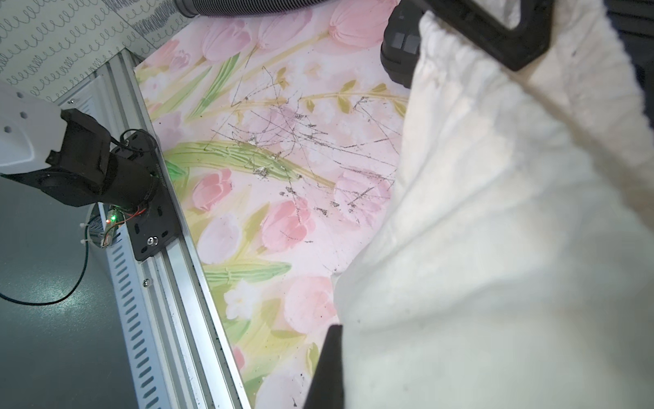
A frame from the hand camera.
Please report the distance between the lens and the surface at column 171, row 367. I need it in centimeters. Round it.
Its depth is about 36 centimeters.
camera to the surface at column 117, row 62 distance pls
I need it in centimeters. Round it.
It's 54 centimeters away.
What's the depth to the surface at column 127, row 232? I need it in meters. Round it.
That's 0.43 meters.
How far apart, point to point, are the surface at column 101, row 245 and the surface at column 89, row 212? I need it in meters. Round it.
Roughly 0.07 meters.
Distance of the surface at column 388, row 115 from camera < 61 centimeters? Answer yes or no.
yes
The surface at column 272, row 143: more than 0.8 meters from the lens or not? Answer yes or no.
no
